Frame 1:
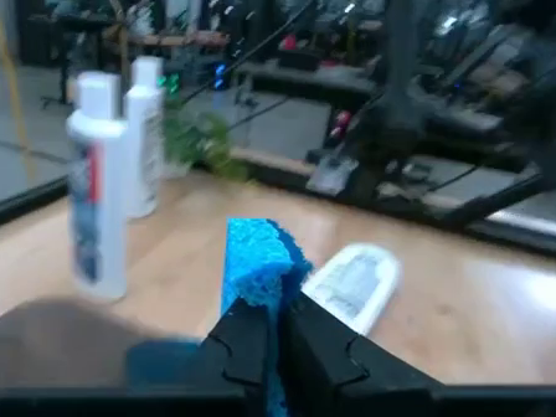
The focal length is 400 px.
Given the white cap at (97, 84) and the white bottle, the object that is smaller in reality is the white cap.
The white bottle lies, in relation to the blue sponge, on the left side of it in the image.
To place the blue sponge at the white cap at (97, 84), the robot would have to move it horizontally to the left in the image.
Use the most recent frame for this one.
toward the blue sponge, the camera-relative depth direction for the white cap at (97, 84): closer
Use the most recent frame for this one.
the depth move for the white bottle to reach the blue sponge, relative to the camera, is closer
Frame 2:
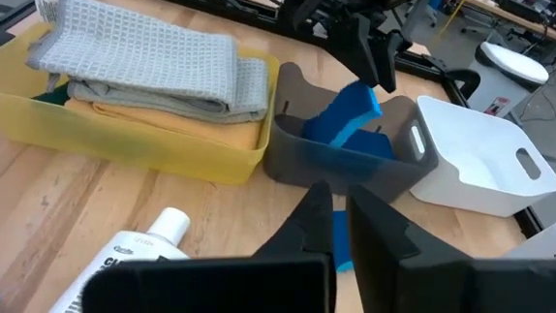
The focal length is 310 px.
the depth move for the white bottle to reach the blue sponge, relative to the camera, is farther
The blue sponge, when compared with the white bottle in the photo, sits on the right.
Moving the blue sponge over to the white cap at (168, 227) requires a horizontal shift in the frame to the left.
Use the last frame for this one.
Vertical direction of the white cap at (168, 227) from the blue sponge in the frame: down
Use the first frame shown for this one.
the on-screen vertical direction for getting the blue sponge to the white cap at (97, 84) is up
